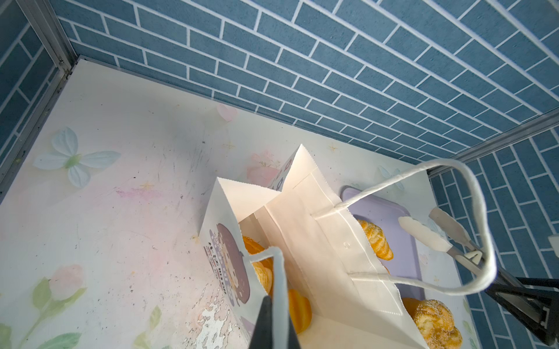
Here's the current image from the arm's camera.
**is point column 100, row 144 further away than 40 inches from cam**
no

**Give the 3D distance separating point column 394, row 48 and the white paper bag near column 320, row 241. In inches, please. Leave out the unit.**
17.8

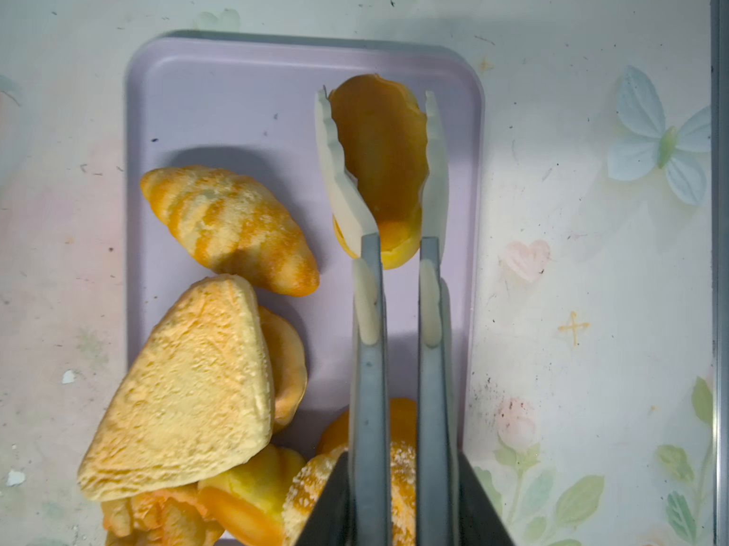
**is point column 116, row 281 further away than 8 inches from cam**
yes

**Give the 3D distance separating the tray near column 210, row 96 and point column 62, row 23. In inches, please. Leave out the unit.**
4.9

